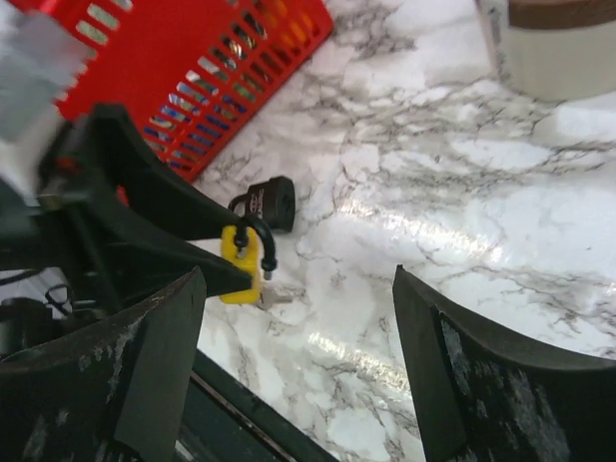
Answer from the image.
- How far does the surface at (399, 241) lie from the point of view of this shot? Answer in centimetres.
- 34.4 centimetres.
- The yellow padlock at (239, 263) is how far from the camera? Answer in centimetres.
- 26.3 centimetres.
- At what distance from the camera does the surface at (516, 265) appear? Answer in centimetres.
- 29.0 centimetres.
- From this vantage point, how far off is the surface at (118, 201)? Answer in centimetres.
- 19.4 centimetres.
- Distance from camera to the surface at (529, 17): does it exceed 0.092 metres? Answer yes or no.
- Yes.
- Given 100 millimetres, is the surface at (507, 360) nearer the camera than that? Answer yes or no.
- Yes.
